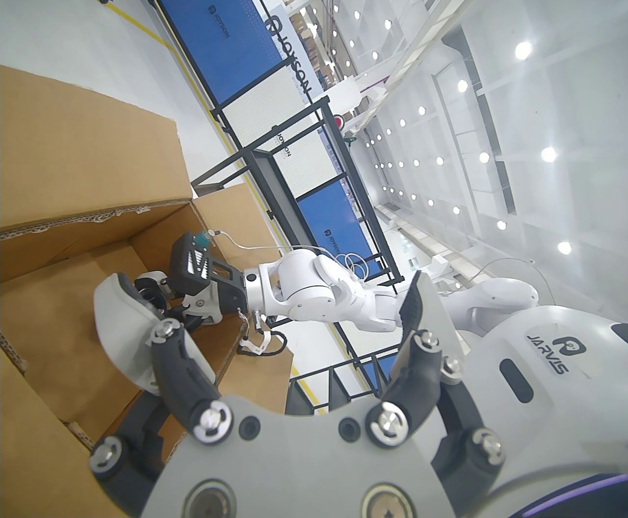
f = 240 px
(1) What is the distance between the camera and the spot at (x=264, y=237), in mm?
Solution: 506 millimeters
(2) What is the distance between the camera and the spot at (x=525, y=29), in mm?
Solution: 2772 millimeters
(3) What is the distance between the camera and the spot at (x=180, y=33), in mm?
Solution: 2463 millimeters
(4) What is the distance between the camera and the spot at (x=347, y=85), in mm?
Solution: 4266 millimeters
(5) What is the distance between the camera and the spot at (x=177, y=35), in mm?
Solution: 2475 millimeters
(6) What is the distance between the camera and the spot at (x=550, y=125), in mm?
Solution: 3196 millimeters
